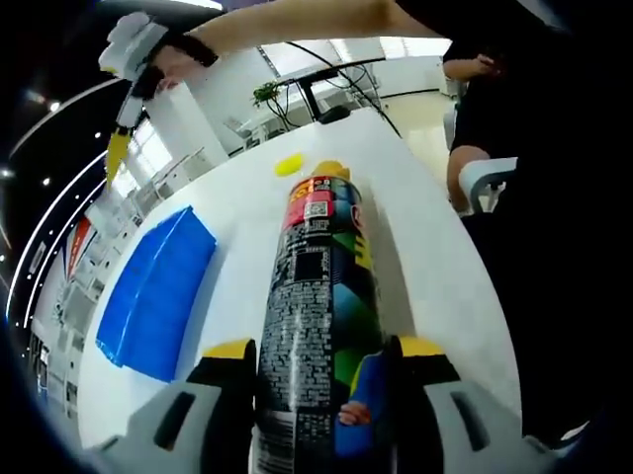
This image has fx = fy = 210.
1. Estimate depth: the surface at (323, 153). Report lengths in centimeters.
Along the camera's viewing axis, the surface at (323, 153) is 37 centimeters out.
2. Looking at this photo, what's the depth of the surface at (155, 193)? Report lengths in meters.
From where the picture was taken, the surface at (155, 193) is about 1.96 meters away.
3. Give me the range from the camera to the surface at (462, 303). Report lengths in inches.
The range from the camera to the surface at (462, 303) is 5 inches.
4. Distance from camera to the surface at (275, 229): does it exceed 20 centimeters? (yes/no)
yes
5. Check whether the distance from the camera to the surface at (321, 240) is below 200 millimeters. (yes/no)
yes
